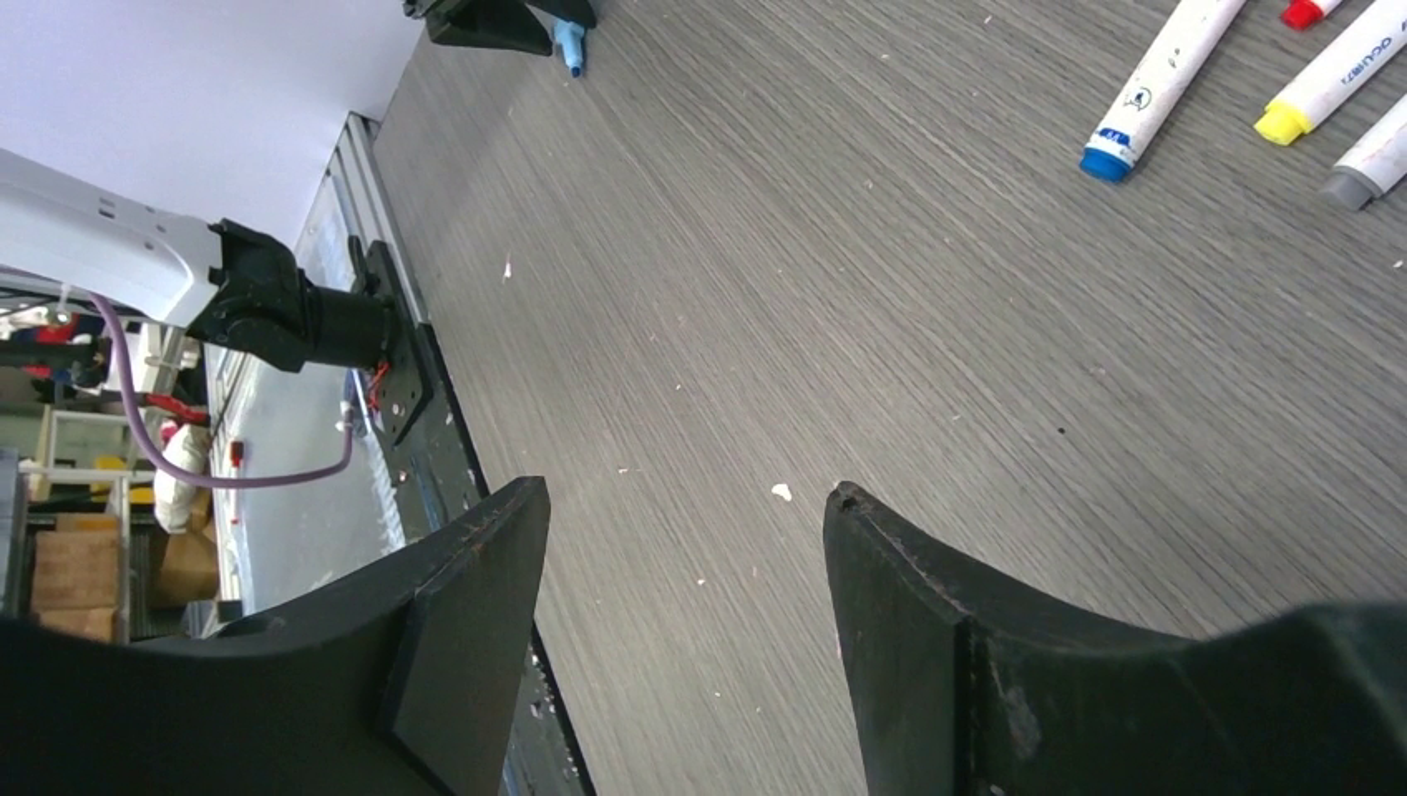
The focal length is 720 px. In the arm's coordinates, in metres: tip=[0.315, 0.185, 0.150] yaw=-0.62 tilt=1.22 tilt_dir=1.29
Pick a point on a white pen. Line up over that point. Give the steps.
White pen: at (1369, 166)
Spot straight below the gripper: (955, 519)
Error right in the picture ≈ 0.120 m
Error up in the picture ≈ 0.080 m
Picture right, in the arm's axes = (cos(yaw), sin(yaw)) = (cos(-0.62), sin(-0.62)) = (0.814, -0.581)
Picture up, in the arm's axes = (-sin(yaw), cos(yaw)) = (0.581, 0.814)
Move = error right × picture right + error up × picture up = 0.120 × (0.814, -0.581) + 0.080 × (0.581, 0.814) = (0.144, -0.005) m
New position = tip + move = (0.315, 0.185) + (0.144, -0.005) = (0.459, 0.180) m
Length of the move = √(0.144² + (-0.005)²) = 0.144 m
Lined up to begin with (within 0.02 m)? 0.144 ≥ 0.02, so no
